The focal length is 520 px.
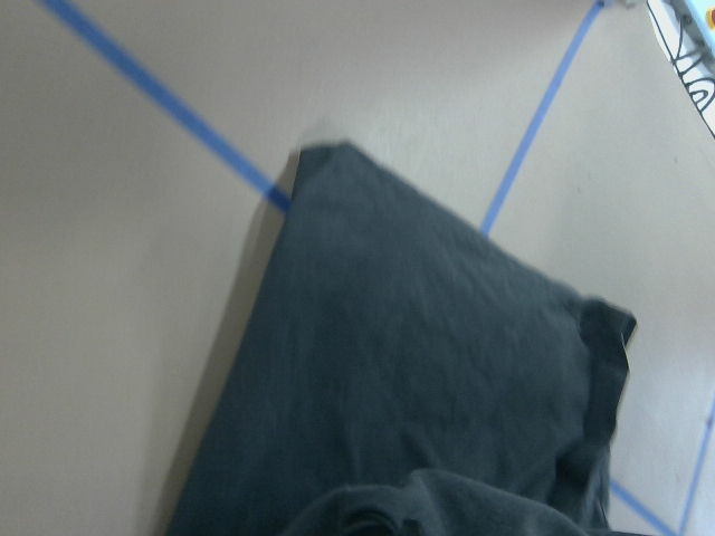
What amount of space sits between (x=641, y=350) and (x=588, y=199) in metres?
0.157

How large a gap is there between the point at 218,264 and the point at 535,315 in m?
0.243

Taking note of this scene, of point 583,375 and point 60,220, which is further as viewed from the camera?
point 583,375

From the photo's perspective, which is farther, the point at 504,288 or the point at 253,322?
the point at 504,288

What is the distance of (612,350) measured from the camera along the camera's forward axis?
0.439 metres

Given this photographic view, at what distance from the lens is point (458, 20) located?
0.371m

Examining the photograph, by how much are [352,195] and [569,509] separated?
300 millimetres

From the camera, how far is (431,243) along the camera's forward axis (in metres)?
0.329

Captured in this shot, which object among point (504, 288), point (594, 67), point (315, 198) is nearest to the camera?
point (315, 198)

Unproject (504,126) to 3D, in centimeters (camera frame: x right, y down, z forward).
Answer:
(11.1, -10.9, 39.3)

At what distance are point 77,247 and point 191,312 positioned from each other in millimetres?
60

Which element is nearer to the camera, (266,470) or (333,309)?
(266,470)

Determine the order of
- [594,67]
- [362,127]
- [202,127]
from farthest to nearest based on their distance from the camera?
[594,67] > [362,127] > [202,127]

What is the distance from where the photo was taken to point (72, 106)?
0.239 m

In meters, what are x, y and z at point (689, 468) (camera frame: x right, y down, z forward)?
(0.341, 0.203, 0.532)

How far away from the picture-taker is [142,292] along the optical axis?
25.3 centimetres

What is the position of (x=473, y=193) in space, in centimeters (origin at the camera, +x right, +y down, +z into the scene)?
(8.2, -5.5, 36.9)

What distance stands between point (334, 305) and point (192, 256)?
84 mm

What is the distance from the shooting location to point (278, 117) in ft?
0.965

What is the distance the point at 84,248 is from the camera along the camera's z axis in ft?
0.786

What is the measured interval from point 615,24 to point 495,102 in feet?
0.641

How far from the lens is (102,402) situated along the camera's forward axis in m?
0.241

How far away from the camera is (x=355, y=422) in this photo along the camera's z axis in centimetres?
30.8
